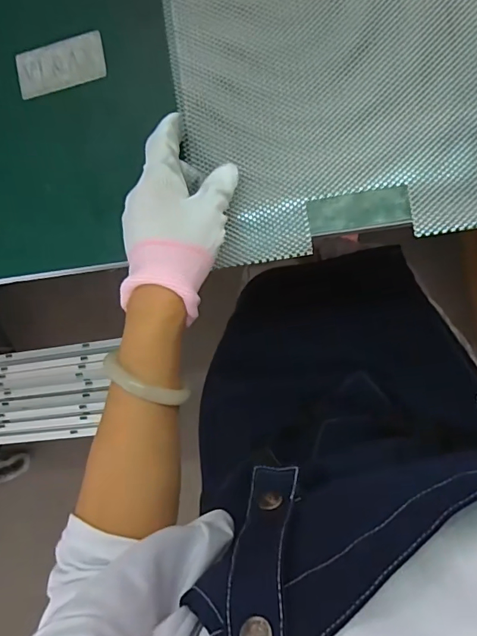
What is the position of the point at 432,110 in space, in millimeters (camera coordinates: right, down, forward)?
(143, -153, 341)

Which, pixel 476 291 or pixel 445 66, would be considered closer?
pixel 445 66

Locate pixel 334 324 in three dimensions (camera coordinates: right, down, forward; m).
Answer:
(0.108, 0.008, 0.519)

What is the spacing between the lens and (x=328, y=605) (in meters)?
0.200

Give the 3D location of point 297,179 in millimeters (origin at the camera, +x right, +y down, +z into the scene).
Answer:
(47, -109, 365)

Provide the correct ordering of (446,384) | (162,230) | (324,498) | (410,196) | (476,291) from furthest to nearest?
(476,291), (446,384), (410,196), (162,230), (324,498)

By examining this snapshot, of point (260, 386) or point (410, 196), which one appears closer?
point (410, 196)

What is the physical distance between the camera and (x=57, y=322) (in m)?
1.156

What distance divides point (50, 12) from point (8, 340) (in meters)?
0.699

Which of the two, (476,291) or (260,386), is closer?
(260,386)

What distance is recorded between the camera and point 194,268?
299mm

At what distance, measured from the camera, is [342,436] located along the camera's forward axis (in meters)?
0.486

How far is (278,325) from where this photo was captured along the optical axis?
1.696 feet

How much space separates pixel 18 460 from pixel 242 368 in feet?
2.929

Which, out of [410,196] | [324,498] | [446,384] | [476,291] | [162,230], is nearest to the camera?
[324,498]

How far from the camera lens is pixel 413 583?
0.661ft

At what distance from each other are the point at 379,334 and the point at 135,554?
1.134 feet

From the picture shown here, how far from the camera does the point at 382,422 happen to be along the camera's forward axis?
0.488 metres

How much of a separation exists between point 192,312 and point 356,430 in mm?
264

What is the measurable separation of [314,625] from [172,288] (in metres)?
0.194

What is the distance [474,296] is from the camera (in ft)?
3.239

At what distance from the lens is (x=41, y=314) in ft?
3.708

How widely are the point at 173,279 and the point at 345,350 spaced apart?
0.277 metres
